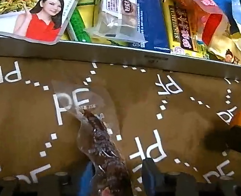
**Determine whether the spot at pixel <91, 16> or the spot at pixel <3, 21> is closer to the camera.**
The spot at pixel <3, 21>.

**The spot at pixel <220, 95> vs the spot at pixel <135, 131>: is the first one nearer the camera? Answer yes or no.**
No.

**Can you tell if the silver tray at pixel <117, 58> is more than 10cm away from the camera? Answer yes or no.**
Yes.

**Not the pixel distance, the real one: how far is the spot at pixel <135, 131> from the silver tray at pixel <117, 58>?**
7.0cm.

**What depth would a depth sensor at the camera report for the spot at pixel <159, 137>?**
19.5cm.

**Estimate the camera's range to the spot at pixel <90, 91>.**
20.5cm.

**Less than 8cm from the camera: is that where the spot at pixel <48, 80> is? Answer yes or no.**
No.

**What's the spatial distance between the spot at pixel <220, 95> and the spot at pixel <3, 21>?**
22.9cm.

